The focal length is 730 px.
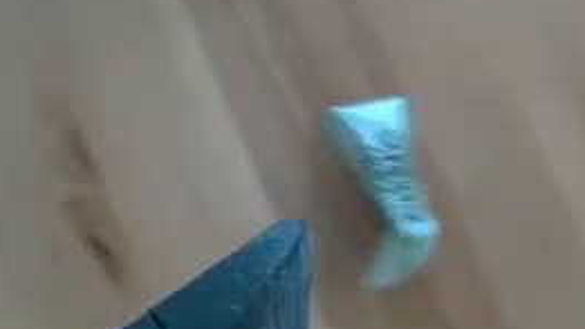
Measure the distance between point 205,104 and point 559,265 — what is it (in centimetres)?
12.4

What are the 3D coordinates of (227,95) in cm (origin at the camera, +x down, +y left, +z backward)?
(-2.2, 2.0, -23.5)

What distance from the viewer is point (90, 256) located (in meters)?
0.233

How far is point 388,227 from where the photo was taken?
0.752ft

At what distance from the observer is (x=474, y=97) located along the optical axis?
23.2 cm

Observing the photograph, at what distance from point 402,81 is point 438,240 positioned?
52 millimetres

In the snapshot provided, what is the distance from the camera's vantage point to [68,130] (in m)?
0.237

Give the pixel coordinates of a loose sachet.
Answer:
(384, 184)

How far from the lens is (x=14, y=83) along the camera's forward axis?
23.9 centimetres

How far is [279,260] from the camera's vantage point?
0.092m

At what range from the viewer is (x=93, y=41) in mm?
239

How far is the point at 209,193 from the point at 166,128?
24mm

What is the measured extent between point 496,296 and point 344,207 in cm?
5.6

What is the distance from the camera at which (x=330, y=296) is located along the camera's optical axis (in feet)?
0.750

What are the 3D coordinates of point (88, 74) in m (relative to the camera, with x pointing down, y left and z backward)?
(-0.028, 0.063, -0.238)
